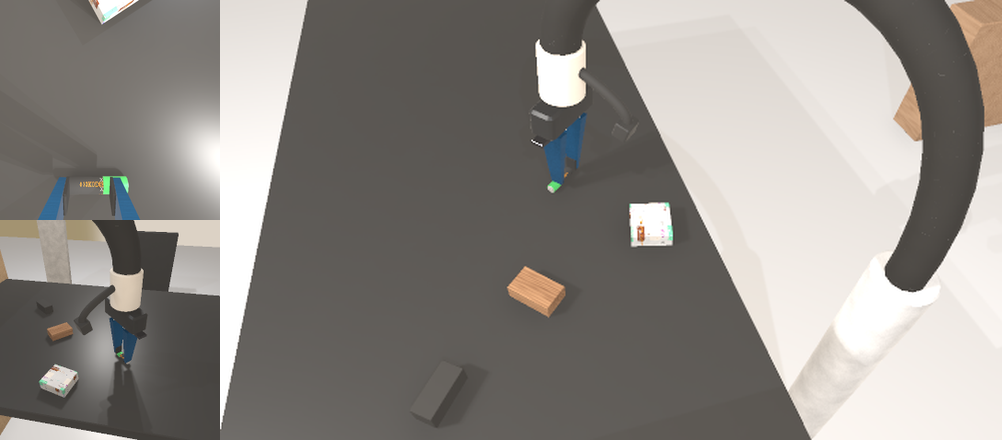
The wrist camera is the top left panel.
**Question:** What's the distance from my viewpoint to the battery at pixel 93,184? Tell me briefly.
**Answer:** Maybe 5.9 in.

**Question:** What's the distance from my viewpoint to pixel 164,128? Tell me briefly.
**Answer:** Maybe 6.2 in.

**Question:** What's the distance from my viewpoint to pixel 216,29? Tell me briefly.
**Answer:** Maybe 5.5 in.

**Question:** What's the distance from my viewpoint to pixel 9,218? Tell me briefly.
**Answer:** Maybe 6.4 in.

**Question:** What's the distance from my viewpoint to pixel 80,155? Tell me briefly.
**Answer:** Maybe 6.1 in.

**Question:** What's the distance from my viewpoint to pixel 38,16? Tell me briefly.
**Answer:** Maybe 4.7 in.

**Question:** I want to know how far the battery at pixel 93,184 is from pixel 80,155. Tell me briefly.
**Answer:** 1.0 in

